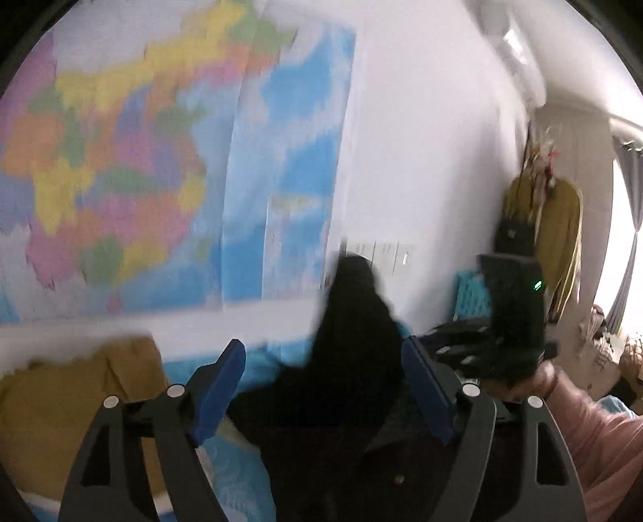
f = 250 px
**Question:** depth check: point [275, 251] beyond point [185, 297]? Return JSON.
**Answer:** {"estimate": true}

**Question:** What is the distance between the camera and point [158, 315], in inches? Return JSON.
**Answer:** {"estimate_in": 13.7}

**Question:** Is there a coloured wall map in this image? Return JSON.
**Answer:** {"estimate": true}

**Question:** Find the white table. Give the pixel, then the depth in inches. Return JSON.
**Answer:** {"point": null, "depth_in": null}

